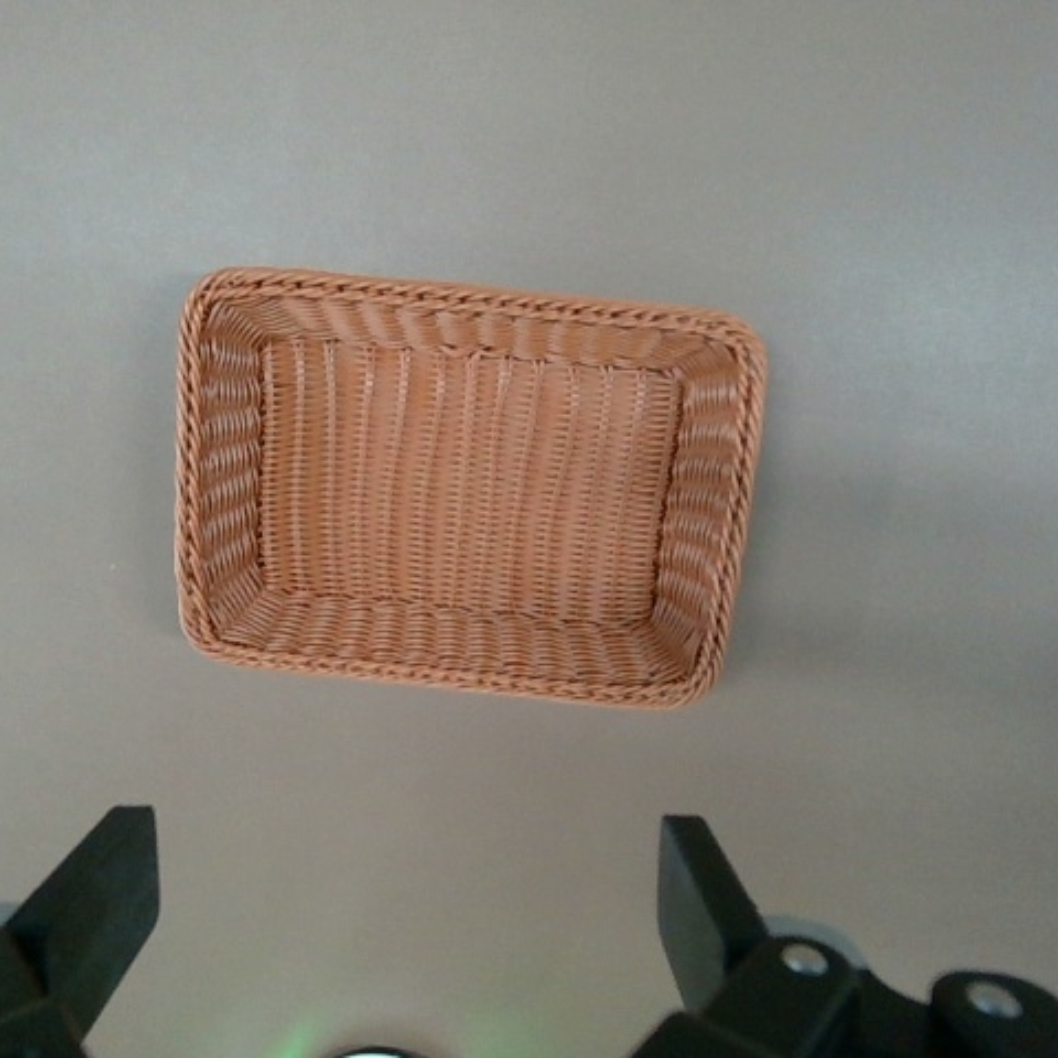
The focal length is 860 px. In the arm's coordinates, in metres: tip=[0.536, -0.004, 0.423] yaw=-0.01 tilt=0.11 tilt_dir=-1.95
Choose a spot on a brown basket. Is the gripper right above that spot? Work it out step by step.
Brown basket: at (452, 486)
Where the gripper would land: (471, 513)
Error right in the image ~ -0.013 m
Error up in the image ~ 0.019 m
Image right, in the arm's axes = (cos(yaw), sin(yaw)) = (cos(-0.01), sin(-0.01)) = (1.000, -0.010)
Image up, in the arm's axes = (-sin(yaw), cos(yaw)) = (0.010, 1.000)
Move = error right * image right + error up * image up = -0.013 * (1.000, -0.010) + 0.019 * (0.010, 1.000) = (-0.013, 0.019) m
New position = tip + move = (0.536, -0.004) + (-0.013, 0.019) = (0.523, 0.015) m
Distance to move = sqrt((-0.013)**2 + 0.019**2) = 0.023 m
Lined up (within 0.02 m)? 0.023 >= 0.02, so no
